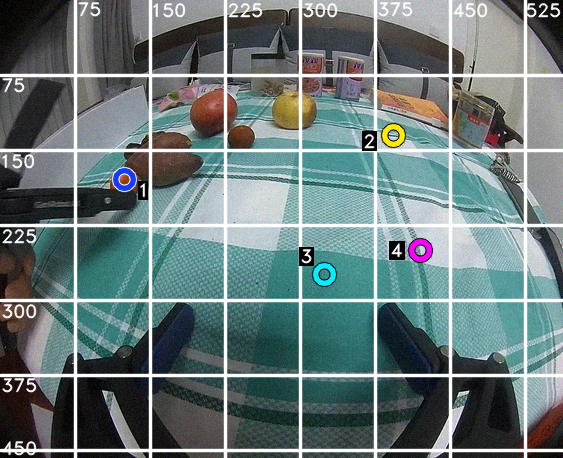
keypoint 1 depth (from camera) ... 16.5 centimeters
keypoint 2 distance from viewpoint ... 28.5 centimeters
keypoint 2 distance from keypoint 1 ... 37.0 centimeters
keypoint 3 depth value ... 12.6 centimeters
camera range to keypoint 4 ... 13.7 centimeters
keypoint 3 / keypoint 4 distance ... 7.8 centimeters
